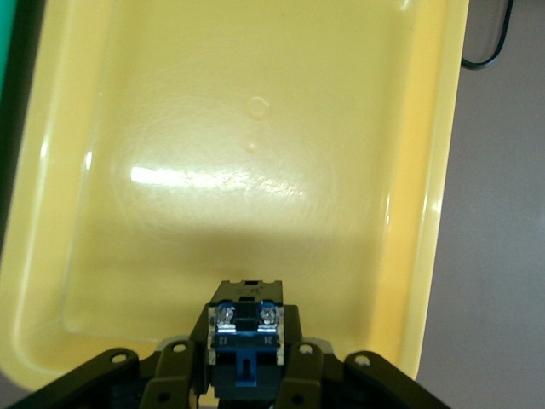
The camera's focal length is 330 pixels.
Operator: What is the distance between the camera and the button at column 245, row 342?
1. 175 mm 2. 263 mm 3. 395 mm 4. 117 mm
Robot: 4. 117 mm
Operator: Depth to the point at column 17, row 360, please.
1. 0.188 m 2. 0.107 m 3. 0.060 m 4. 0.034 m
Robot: 1. 0.188 m
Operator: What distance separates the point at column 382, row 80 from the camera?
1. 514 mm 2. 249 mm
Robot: 2. 249 mm
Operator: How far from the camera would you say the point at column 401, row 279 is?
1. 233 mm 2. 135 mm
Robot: 1. 233 mm
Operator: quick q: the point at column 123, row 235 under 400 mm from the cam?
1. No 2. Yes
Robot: 2. Yes
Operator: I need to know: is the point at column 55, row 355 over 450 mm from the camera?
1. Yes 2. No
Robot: 2. No
